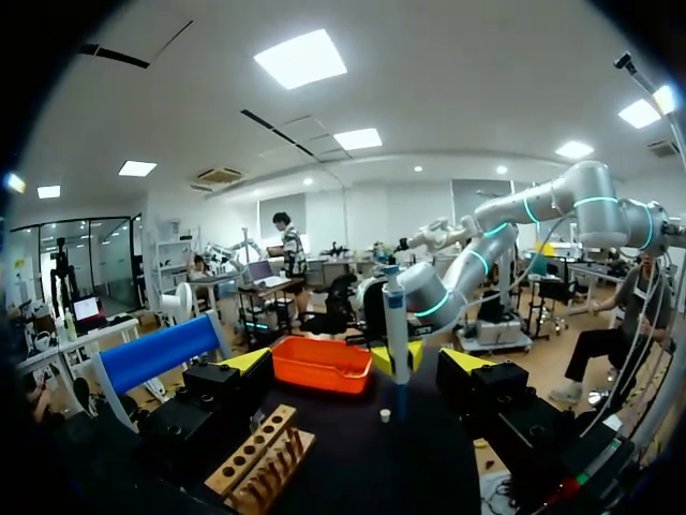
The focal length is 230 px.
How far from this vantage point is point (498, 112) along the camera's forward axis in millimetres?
1815

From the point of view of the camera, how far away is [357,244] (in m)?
5.47

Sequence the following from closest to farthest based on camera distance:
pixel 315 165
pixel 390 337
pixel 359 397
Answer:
pixel 390 337 < pixel 359 397 < pixel 315 165

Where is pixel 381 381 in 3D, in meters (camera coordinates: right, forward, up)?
(0.077, 0.590, -0.321)

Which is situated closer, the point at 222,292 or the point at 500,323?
the point at 500,323

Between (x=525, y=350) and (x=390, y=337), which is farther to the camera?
(x=525, y=350)

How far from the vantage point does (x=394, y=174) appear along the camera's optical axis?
14.861 ft

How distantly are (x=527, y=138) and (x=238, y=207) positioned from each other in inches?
266.71

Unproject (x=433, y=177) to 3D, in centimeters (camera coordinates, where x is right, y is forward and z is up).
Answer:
(181.8, 470.0, 208.4)

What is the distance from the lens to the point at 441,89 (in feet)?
5.32

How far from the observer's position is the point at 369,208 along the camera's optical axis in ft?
17.39

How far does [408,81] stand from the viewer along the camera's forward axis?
1.54 m

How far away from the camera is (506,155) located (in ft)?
9.93

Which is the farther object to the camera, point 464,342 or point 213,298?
point 213,298

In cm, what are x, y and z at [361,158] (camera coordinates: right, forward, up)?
(13.4, 366.2, 193.4)

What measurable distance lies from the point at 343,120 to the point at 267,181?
248.9cm

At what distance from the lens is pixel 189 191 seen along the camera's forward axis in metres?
3.88

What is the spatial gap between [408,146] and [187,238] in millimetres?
4651

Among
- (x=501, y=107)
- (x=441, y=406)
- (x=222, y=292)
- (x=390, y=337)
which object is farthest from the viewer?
(x=222, y=292)

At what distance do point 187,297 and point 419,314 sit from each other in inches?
62.16

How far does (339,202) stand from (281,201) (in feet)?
5.53

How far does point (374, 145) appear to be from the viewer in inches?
122.61

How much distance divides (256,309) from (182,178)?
2882 mm
